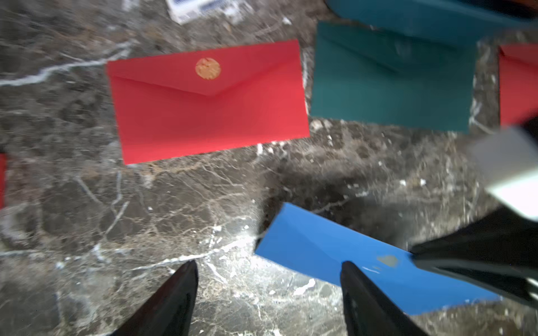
- With a gradient filter shading the lower part of the frame, which of the blue envelope seen at (335,250) or the red envelope seen at (209,101) receives heavier shading?
- the blue envelope
- Hooking the dark green envelope seen at (390,84) and towing it leftward across the picture would take it which way, toward the centre or away from the centre?
- toward the centre
- In this frame rotated by 180 degrees, is the red envelope seen at (209,101) to the left or right of the blue envelope seen at (335,250)?
- right
- If this photo were mirrored left-to-right, would the blue envelope seen at (335,250) then appear to the left of the red envelope seen at (209,101)?
- yes
- Sorting by position in the frame with the highest in the image listed first, which of the dark green envelope seen at (390,84) or the blue envelope seen at (335,250) comes first?
- the dark green envelope
